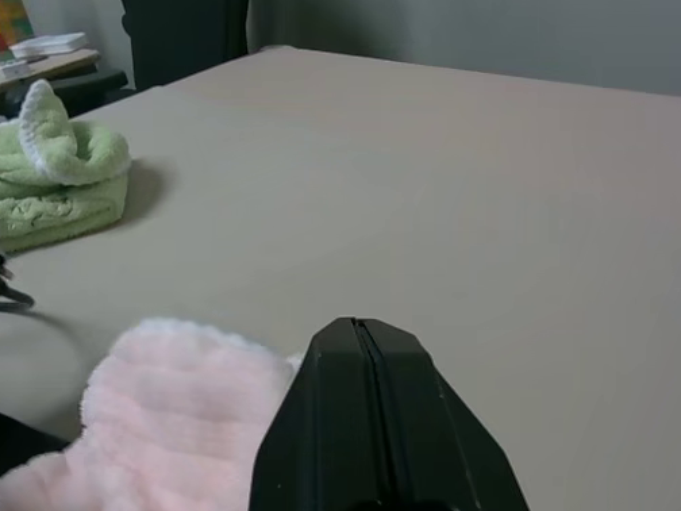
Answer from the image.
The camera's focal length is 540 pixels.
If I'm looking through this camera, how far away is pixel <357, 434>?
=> 2.5 in.
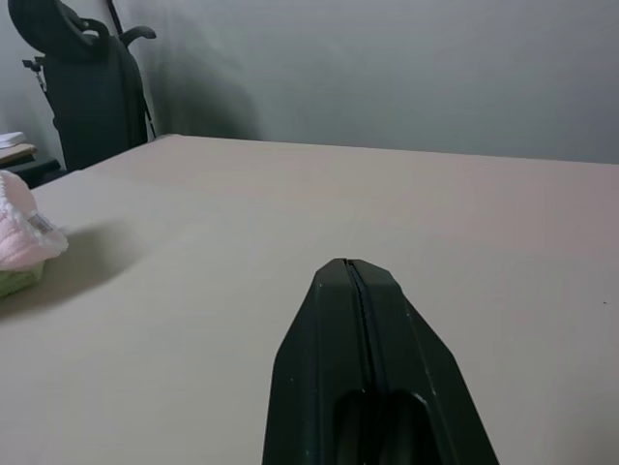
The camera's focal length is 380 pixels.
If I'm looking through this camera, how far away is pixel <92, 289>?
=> 13.4 in.
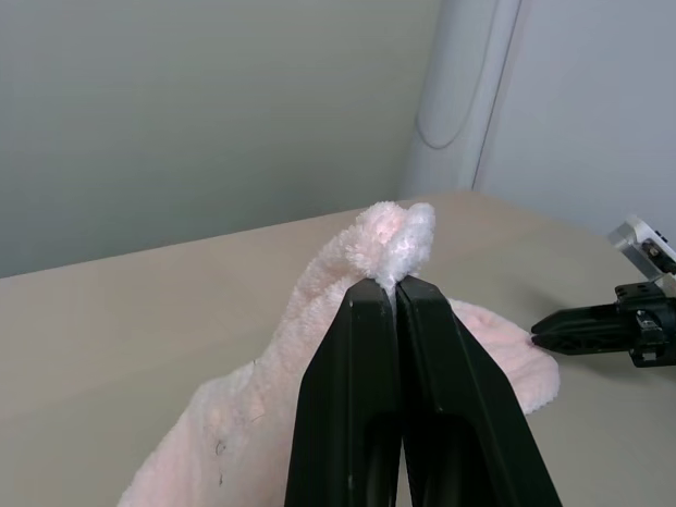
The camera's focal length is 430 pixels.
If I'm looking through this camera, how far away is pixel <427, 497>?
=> 2.6 in.
